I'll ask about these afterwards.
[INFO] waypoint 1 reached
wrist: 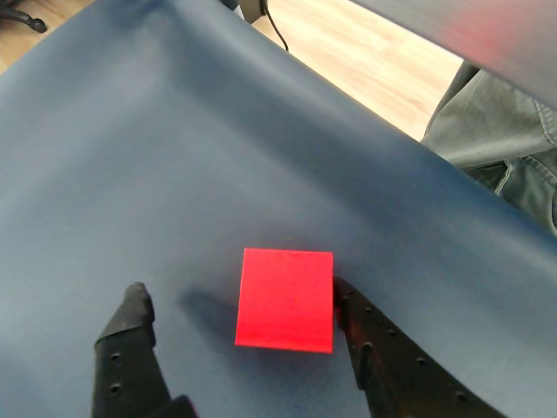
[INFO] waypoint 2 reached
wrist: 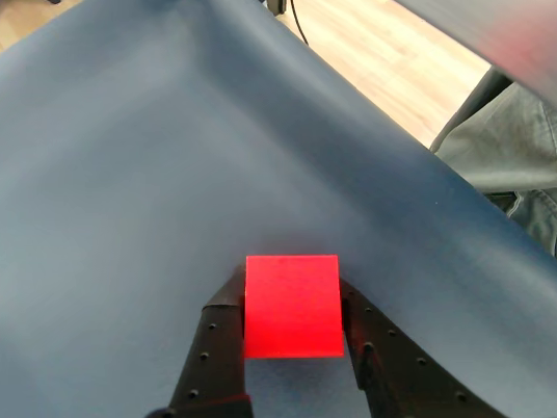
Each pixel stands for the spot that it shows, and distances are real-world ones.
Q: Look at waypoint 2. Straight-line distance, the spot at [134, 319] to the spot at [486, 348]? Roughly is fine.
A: around 17 cm
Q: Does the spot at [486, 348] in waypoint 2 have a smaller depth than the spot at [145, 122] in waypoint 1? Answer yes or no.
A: yes
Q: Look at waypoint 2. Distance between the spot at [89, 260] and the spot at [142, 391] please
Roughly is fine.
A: around 7 cm
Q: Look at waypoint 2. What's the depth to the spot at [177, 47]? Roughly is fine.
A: around 17 cm
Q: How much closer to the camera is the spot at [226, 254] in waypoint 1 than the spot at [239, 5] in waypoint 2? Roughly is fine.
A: 3 cm
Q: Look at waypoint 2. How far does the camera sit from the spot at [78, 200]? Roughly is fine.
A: around 14 cm
